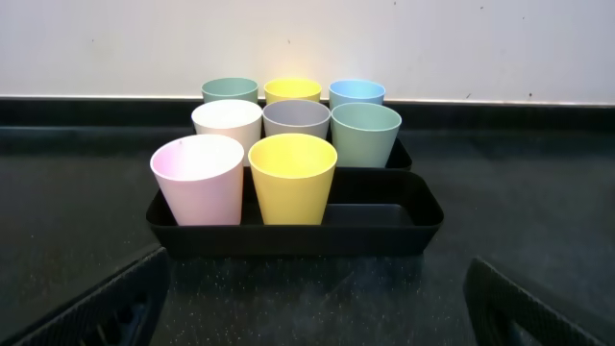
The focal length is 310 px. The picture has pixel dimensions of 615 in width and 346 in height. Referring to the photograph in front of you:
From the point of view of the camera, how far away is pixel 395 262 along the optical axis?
11.04 inches

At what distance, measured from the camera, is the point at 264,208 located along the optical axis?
0.266m

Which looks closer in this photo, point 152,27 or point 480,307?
point 480,307

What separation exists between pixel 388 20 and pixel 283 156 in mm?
267

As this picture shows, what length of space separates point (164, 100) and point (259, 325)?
0.365 metres

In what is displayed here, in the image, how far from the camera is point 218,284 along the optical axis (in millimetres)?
257

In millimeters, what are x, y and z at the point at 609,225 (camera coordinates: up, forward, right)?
(-55, 330, 330)

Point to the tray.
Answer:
(384, 226)

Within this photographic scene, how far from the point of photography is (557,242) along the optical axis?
307 mm

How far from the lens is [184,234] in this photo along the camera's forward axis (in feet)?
0.833

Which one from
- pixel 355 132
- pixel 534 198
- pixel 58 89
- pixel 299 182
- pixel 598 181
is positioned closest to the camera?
pixel 299 182

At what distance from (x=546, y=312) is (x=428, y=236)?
0.211 meters

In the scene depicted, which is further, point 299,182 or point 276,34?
point 276,34

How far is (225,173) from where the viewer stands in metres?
0.238

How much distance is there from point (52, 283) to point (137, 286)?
0.246 m

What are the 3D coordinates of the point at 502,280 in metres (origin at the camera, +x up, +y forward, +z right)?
(-0.028, 0.082, 0.054)

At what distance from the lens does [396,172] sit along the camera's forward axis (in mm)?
318

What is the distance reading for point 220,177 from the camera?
23.7 centimetres
